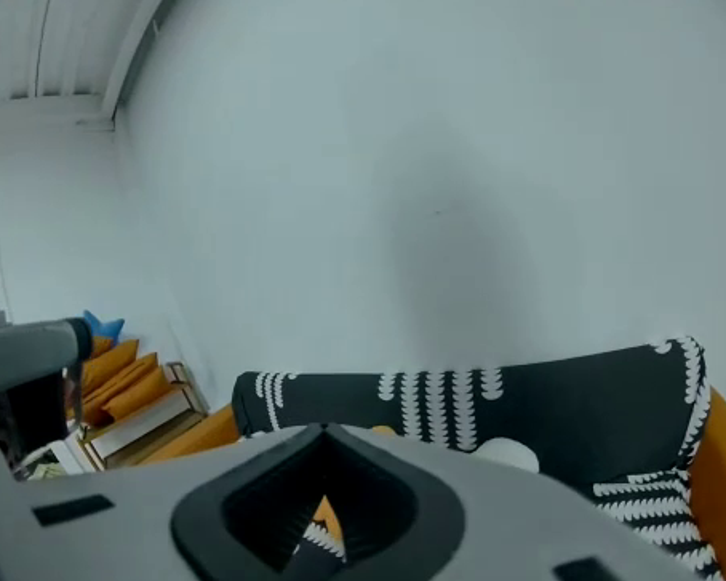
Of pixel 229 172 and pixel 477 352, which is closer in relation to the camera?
pixel 477 352

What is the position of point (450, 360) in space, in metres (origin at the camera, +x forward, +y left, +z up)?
(0.586, -0.223, -0.174)

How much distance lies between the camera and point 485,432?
478 millimetres

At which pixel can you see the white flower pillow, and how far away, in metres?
[510, 458], 0.411 metres

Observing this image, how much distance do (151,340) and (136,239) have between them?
2.215ft

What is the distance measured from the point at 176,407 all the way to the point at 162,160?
1.50 meters

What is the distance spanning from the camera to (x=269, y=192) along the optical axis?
2.294 feet

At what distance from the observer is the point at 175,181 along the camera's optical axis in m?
0.92

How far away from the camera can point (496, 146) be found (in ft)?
1.42

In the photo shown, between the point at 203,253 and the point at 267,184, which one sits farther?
the point at 203,253

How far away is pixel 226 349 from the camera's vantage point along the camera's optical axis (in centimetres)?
106.5

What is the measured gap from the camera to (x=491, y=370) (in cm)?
52.2

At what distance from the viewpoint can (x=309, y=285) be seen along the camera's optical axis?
723 millimetres

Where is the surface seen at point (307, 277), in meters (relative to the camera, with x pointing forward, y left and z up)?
(0.719, 0.167, 0.040)

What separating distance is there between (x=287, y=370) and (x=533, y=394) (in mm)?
801

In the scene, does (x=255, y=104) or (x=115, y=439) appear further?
(x=115, y=439)

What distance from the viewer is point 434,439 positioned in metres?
0.53

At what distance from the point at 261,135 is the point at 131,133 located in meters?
1.44
